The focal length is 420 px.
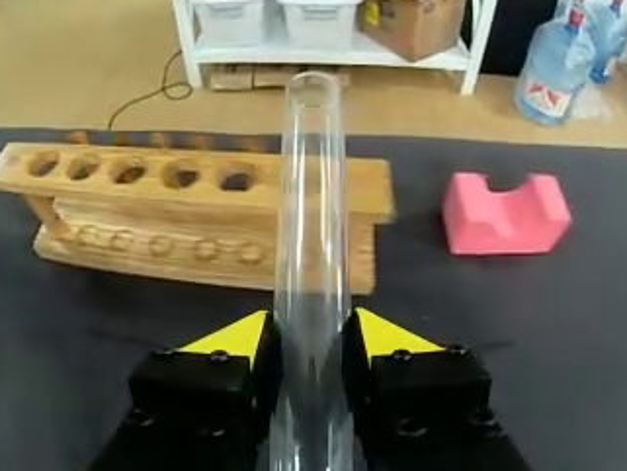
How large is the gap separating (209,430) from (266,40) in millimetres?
1575

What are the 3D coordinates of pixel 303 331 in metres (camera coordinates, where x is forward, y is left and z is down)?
(0.112, 0.003, 0.027)

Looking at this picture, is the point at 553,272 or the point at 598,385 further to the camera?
the point at 553,272

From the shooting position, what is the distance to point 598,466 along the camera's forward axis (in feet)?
0.594

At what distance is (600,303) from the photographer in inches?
9.64

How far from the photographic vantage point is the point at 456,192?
0.857 feet

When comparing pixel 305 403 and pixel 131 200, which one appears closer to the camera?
pixel 305 403

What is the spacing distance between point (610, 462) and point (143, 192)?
1.036 feet

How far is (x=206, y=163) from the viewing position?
0.203 m

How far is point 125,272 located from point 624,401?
346 mm

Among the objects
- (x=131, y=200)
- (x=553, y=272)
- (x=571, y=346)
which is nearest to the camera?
(x=131, y=200)

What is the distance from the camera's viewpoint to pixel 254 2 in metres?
1.278

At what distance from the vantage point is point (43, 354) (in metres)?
0.223

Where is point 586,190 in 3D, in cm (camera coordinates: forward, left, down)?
(30.4, -23.9, -3.0)

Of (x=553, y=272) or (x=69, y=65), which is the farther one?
(x=69, y=65)

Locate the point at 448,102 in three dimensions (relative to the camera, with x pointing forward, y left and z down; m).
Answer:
(1.508, -0.534, -0.513)

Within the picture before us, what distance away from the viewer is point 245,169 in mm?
201

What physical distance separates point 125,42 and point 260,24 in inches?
37.57

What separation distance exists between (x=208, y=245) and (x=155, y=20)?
7.286 feet

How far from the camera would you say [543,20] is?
4.464 feet

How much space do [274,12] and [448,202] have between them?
4.790ft

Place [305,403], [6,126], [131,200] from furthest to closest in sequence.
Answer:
[6,126], [131,200], [305,403]

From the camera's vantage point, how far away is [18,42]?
6.309 feet
